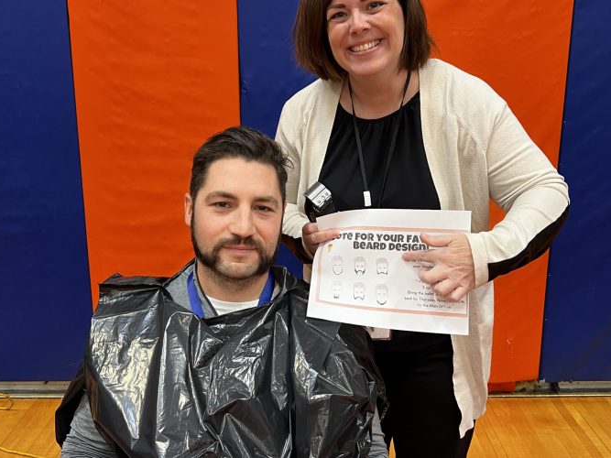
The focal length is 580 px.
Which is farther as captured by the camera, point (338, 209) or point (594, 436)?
point (594, 436)

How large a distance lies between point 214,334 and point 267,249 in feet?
0.74

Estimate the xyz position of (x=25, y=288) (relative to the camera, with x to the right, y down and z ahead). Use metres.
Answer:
(-1.28, 0.27, 2.68)

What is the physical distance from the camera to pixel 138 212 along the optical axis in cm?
255

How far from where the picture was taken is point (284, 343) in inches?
50.9

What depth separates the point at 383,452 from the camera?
1.30 metres

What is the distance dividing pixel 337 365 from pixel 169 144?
1.52 meters

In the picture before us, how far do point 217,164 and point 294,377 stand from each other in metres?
0.52

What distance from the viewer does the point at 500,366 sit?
2.71 metres

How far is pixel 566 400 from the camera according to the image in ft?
8.99

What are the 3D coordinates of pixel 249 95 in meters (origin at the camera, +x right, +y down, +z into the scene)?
(-0.23, -0.55, 2.43)

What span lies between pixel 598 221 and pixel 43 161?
7.97 feet

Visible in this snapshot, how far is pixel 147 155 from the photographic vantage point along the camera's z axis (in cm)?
249

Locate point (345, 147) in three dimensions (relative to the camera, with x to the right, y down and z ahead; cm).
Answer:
(10, -20, 143)

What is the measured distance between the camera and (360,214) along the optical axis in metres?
1.30

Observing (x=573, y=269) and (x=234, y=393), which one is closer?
(x=234, y=393)

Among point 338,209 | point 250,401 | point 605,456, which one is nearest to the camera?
point 250,401

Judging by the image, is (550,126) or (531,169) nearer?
(531,169)

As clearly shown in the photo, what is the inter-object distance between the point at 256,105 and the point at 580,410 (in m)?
2.00

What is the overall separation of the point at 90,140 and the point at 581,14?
6.81 ft

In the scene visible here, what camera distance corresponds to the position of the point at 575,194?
2.50 meters

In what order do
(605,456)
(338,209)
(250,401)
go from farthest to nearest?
(605,456), (338,209), (250,401)

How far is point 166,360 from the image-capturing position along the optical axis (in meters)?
1.22
